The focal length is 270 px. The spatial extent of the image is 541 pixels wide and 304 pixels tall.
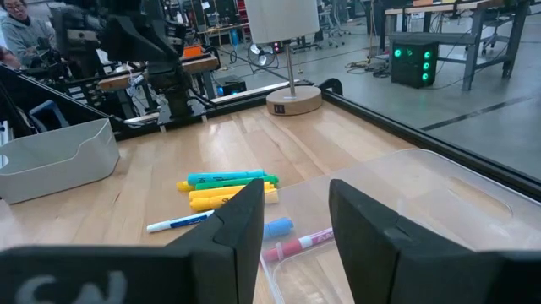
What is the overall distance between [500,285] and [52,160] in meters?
0.78

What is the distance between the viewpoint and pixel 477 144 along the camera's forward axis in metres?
1.95

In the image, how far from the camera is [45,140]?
612mm

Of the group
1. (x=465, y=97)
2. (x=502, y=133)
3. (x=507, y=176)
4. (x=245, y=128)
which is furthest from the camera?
(x=465, y=97)

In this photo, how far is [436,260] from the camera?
5.0 centimetres

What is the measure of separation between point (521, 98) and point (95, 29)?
3347mm

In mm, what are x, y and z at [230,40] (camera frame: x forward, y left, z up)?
(4337, 595, 1727)

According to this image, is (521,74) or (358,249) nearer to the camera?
(358,249)

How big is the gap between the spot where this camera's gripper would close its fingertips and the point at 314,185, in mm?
288

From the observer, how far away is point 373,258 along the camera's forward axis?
70 mm

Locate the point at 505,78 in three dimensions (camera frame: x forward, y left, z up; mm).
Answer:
(2973, -2600, 778)

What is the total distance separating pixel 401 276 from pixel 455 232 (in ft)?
0.91

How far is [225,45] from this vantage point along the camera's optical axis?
4.41 m

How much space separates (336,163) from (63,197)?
487 millimetres

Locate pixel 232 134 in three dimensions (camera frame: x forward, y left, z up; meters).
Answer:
(0.624, 0.081, 0.035)

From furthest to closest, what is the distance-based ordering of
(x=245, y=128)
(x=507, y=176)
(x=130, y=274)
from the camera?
(x=245, y=128) > (x=507, y=176) > (x=130, y=274)

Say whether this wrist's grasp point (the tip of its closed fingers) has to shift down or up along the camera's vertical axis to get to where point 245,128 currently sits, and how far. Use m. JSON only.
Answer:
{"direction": "up", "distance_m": 0.068}

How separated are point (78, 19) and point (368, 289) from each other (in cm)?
41.3

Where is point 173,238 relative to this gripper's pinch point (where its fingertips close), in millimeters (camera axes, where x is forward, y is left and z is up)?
(232, 128, -92)

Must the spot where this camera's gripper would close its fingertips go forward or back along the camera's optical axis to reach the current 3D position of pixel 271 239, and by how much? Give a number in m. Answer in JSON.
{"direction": "forward", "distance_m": 0.199}

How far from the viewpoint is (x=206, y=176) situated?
0.42 meters

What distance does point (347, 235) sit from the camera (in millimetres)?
87

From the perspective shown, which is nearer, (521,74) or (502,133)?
(502,133)

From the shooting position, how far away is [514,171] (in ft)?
1.14

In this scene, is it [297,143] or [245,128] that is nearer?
[297,143]

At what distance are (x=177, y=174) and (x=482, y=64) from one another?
142.93 inches

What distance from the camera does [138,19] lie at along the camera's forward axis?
0.38m
